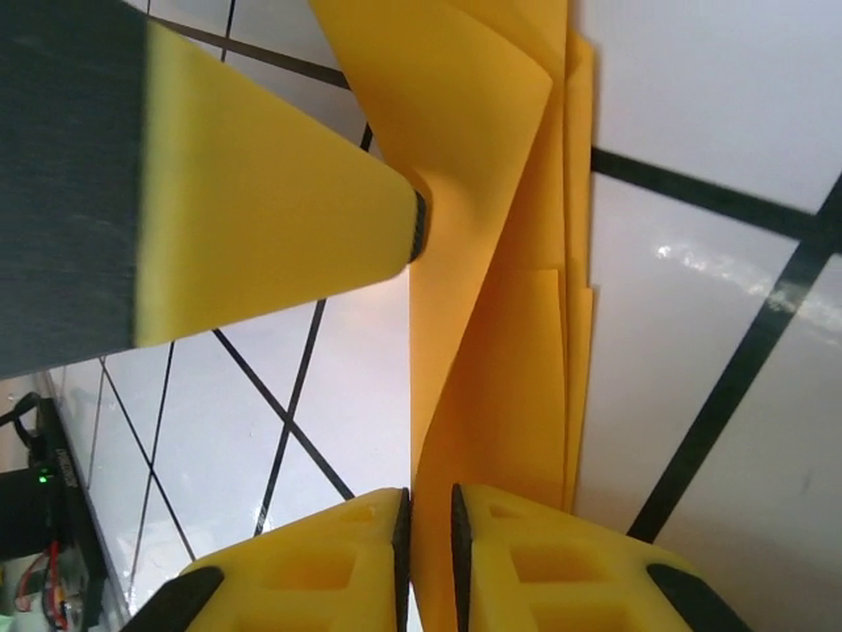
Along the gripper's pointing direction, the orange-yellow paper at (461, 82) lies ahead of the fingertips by 0.044 m.
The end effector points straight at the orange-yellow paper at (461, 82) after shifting 0.006 m to the right and 0.069 m up.
